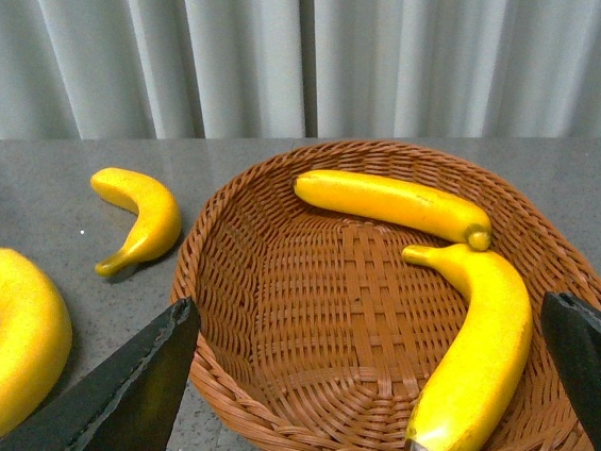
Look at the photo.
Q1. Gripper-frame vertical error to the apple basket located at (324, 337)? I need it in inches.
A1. Down: 6 in.

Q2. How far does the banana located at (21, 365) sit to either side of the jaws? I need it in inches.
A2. Left: 7 in.

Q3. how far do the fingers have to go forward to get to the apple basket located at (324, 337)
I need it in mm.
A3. 126 mm.

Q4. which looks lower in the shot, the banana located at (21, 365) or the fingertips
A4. The banana located at (21, 365).

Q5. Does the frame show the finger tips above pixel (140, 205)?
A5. No.

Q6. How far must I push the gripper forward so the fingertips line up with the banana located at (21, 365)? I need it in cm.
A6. 8 cm.

